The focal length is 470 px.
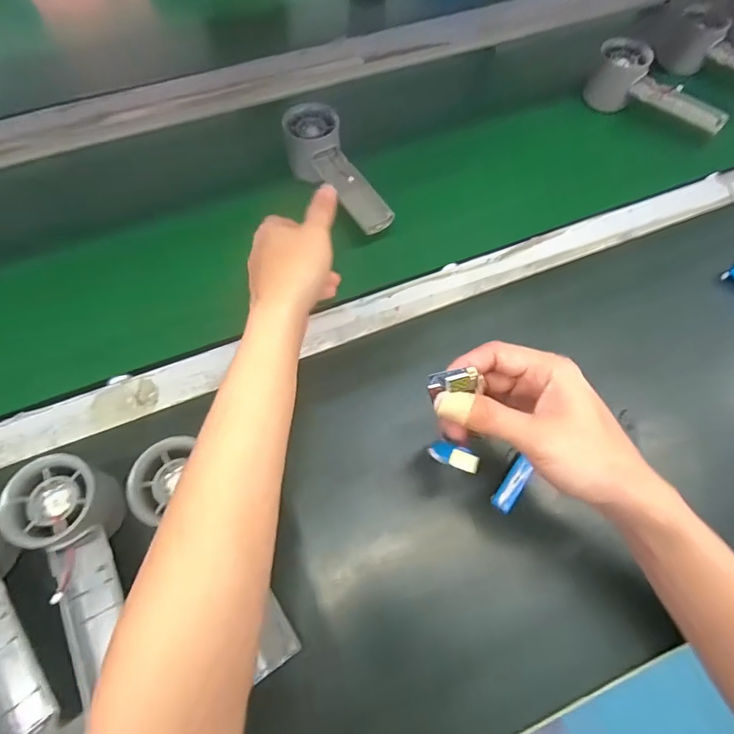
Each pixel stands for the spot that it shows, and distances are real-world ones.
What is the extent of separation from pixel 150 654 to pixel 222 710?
0.138 feet

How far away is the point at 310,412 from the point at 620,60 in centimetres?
51.8

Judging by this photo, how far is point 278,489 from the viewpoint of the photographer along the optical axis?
271 mm

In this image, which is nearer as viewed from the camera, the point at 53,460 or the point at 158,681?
the point at 158,681

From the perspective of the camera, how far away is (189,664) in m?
0.202

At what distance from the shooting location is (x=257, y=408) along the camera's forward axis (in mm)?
269

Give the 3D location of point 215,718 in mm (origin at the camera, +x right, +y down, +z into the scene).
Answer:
(-65, 152, 202)

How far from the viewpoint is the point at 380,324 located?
430 millimetres

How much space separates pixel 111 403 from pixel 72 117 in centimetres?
37.6

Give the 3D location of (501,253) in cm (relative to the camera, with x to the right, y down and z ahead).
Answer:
(13.2, -11.1, 45.6)

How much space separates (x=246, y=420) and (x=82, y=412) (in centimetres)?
20.0

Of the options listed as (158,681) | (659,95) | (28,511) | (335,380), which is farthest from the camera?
(659,95)

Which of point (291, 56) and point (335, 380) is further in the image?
point (291, 56)

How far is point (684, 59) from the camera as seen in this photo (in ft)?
1.907

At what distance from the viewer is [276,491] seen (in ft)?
0.886

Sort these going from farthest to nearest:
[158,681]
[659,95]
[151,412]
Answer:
[659,95]
[151,412]
[158,681]

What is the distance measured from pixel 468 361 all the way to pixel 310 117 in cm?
33.7

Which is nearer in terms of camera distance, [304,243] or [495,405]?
[495,405]

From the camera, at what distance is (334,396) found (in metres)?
0.441

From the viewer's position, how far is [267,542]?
0.254m

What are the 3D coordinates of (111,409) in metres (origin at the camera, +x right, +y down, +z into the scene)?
(-0.209, 0.035, 0.381)

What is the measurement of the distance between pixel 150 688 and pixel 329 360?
29.4cm

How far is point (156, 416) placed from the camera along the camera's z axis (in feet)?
1.272
